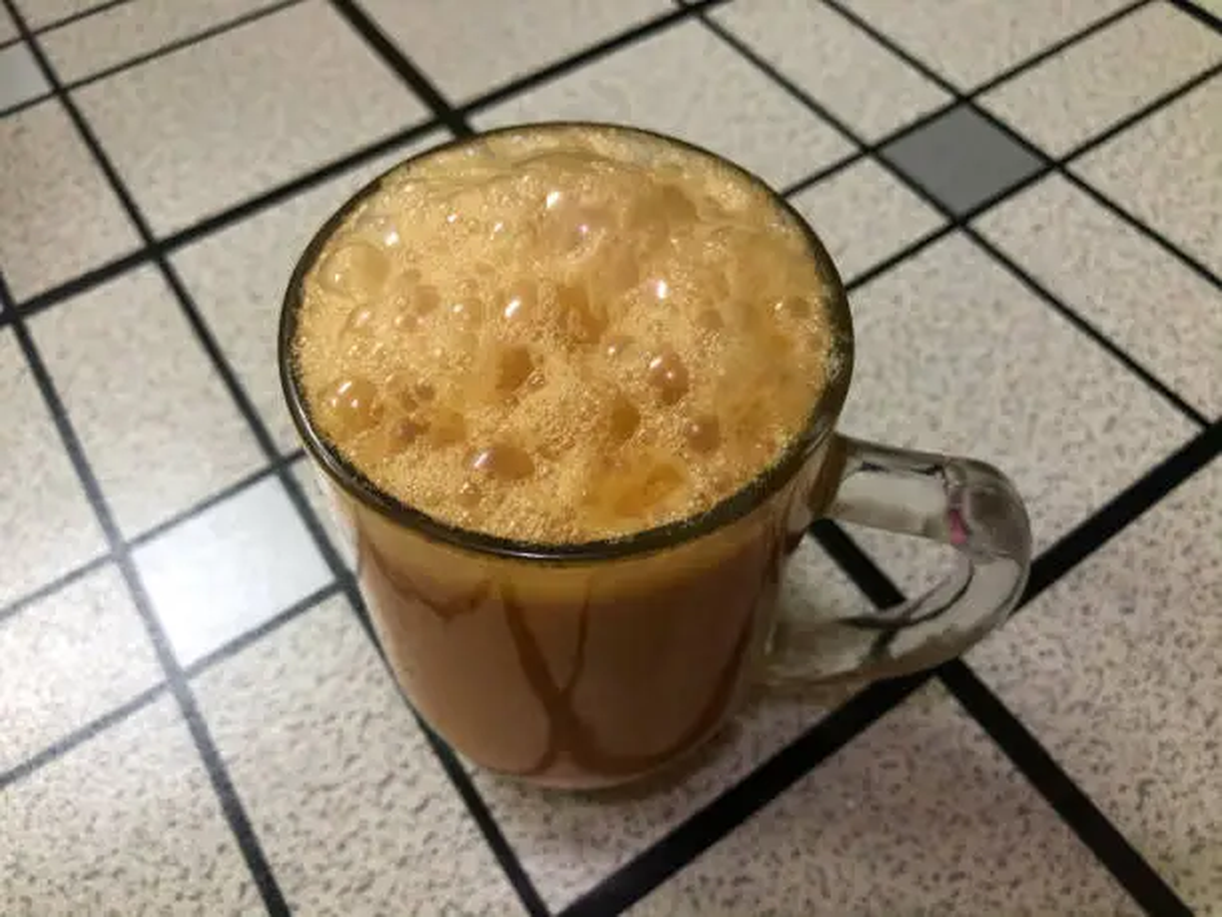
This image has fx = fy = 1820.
Operator: How wide must the gripper open to fit around the mug rim at (570, 548) in cm?
Robot: 7.5
Operator: The glass mug at (657, 592) — how wide is it in reality in cm?
Robot: 9.7
Operator: How far is the glass mug at (657, 592) to the mug rim at (570, 548) in cm?
Robot: 1.8
